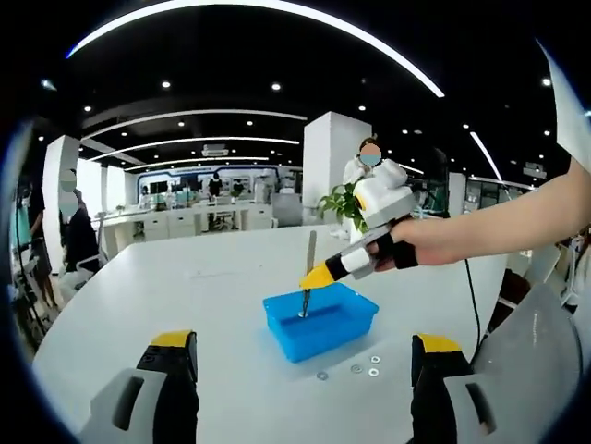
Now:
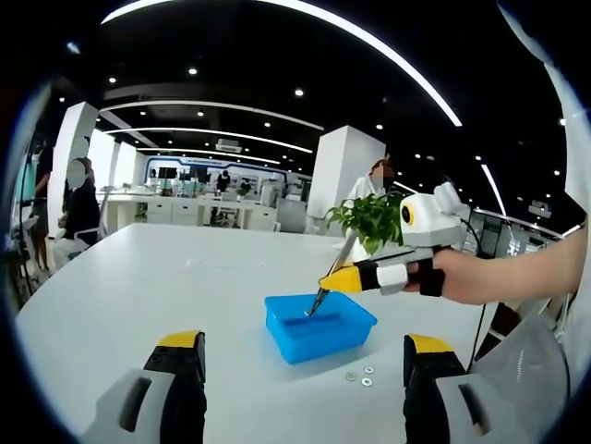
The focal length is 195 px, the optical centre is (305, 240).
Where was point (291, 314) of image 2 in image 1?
[287, 313]
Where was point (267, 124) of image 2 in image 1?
[249, 122]
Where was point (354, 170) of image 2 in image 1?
[343, 155]
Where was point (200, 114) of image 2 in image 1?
[181, 124]
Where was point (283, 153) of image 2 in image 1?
[270, 148]
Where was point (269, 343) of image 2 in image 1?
[272, 344]
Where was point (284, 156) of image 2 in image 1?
[272, 151]
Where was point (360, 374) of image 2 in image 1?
[366, 365]
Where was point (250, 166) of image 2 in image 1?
[240, 166]
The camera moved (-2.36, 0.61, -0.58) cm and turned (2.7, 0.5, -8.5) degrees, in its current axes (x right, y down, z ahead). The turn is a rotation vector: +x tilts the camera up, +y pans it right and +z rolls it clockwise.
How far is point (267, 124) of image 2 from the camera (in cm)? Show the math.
Same point in image 1: (249, 122)
Lens distortion: too large to triangulate
Depth ≈ 373.1 cm
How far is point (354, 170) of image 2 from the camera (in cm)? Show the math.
Same point in image 1: (343, 155)
Lens distortion: too large to triangulate
Depth ≈ 309.5 cm
